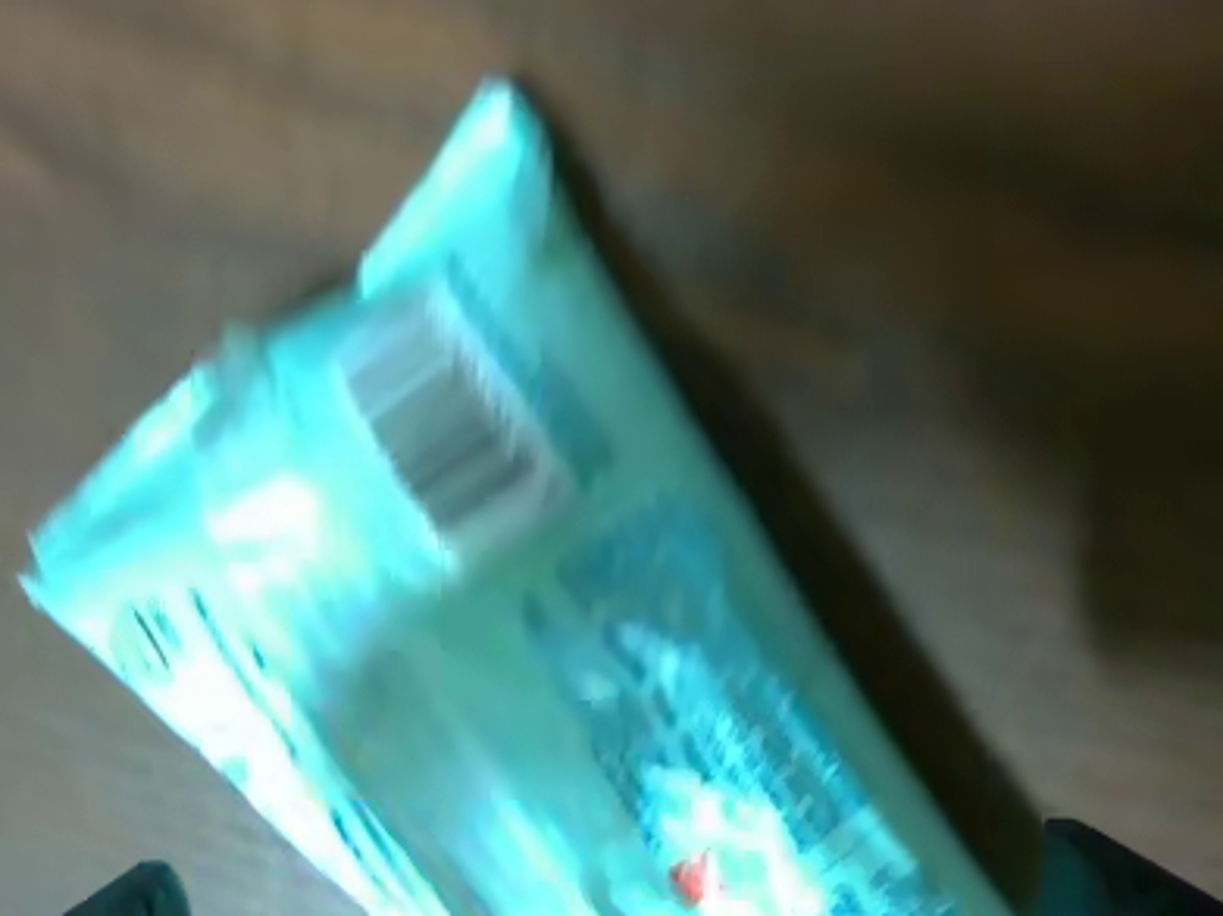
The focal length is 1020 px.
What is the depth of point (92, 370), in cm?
14.3
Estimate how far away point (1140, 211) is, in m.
0.105
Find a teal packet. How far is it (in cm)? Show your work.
Position in the image: (408, 558)
Edge pixels: (327, 873), (795, 594)
Span in pixels = sqrt((795 - 327)^2 + (873 - 594)^2) = 545 px
Physical span: about 6.3 cm
Distance = focal length * physical span / span in pixels = 1020 * 6.3 / 545 = 11.8 cm
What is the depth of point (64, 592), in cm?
12.3
